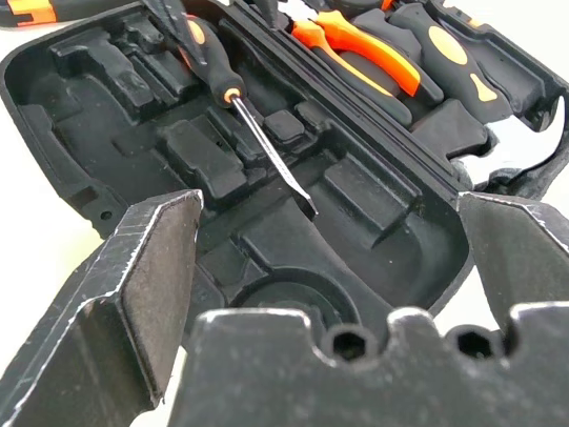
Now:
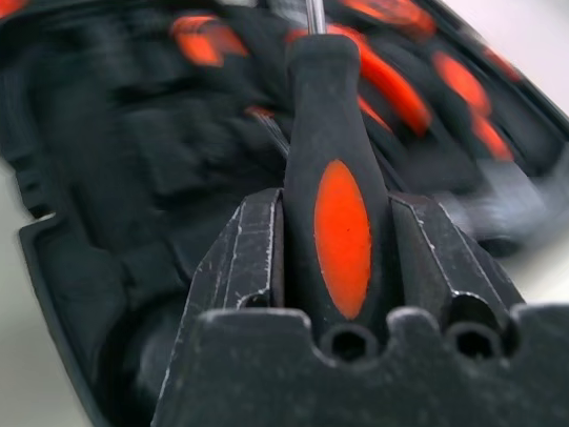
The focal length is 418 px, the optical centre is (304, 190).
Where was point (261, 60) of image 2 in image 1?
[263, 55]
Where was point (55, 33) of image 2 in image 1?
[58, 62]
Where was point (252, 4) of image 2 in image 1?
[239, 2]
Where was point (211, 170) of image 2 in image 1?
[251, 167]
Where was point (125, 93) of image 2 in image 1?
[145, 109]
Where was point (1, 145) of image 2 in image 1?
[56, 183]
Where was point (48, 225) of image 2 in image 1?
hidden
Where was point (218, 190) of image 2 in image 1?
[260, 185]
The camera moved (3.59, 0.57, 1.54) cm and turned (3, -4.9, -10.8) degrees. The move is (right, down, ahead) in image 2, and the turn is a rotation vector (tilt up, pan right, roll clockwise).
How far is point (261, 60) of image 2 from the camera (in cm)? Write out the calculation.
Same point in image 1: (263, 55)
Lens distortion: small
Corrected for the turn = (263, 55) rotated by (-3, 4.9, 10.8) degrees = (323, 77)
Disparity in x = 323 - 261 = 62 px
Pixels from centre = 323 - 304 = 19 px
Depth = (focal length * move right - pixels from centre * move ahead) / disparity = (418 * 3.59 - 19 * 1.54) / 62 = (1500.62 - 29.26) / 62 = 1471.36 / 62 = 23.7 cm
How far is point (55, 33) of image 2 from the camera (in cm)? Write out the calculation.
Same point in image 1: (58, 62)
Lens distortion: small
Corrected for the turn = (58, 62) rotated by (-3, 4.9, 10.8) degrees = (131, 52)
Disparity in x = 131 - 55 = 76 px
Pixels from centre = 131 - 304 = -173 px
Depth = (focal length * move right - pixels from centre * move ahead) / disparity = (418 * 3.59 - (-173) * 1.54) / 76 = (1500.62 - (-266.42)) / 76 = 1767.04 / 76 = 23.3 cm
